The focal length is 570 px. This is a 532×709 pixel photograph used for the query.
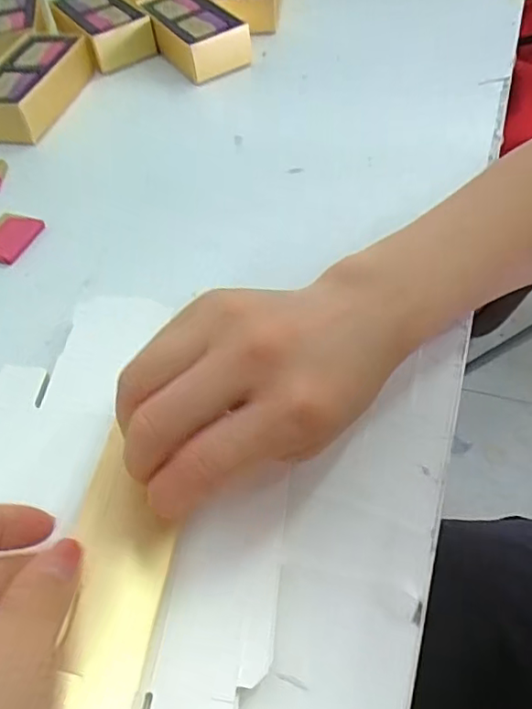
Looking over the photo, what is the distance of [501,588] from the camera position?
358 mm

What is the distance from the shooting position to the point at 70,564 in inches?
7.71

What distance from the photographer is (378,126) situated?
0.557 metres

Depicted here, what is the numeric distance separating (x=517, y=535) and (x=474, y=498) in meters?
0.636

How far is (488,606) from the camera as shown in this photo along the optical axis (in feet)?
1.162

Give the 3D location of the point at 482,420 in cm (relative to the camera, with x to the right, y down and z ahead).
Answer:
(40.2, 12.4, 105.8)

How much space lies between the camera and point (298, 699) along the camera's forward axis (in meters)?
0.196

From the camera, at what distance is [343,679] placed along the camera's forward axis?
0.655ft

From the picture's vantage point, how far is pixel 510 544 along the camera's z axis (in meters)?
0.368

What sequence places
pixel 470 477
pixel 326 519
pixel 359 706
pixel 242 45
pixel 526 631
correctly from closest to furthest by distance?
pixel 359 706, pixel 326 519, pixel 526 631, pixel 242 45, pixel 470 477

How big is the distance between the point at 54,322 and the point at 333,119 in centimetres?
37.2

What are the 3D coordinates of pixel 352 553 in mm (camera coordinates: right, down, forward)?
(35, 81, 227)

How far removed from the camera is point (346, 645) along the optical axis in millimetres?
206

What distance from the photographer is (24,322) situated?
32.8 centimetres

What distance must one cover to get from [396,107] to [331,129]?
65mm

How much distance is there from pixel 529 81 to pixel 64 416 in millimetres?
723

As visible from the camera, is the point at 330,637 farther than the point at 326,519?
No

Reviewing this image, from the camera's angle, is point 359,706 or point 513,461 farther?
point 513,461

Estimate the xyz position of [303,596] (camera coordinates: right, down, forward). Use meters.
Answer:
(0.015, 0.094, 0.217)

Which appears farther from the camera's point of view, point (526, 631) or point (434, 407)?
point (526, 631)

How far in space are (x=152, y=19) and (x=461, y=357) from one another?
0.402 metres

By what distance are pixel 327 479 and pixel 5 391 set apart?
0.537ft

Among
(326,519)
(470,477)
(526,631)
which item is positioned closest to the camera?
(326,519)
